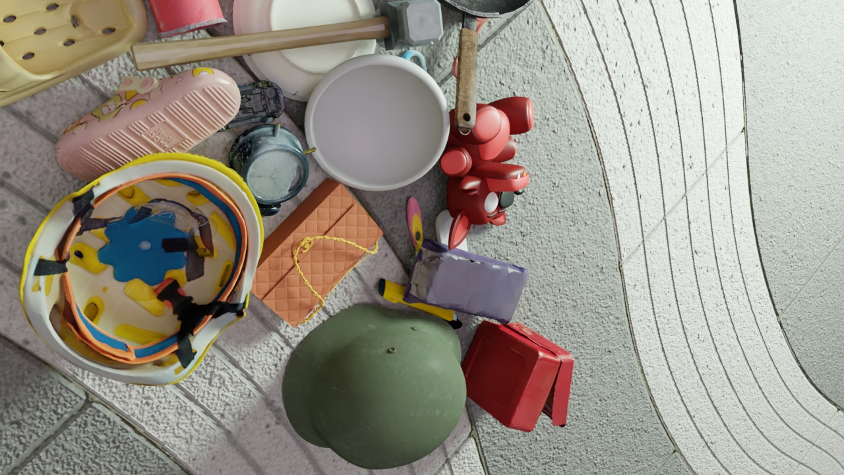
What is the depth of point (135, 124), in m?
0.600
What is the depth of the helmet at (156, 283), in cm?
64.3
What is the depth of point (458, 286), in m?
0.867
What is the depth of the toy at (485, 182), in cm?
84.7
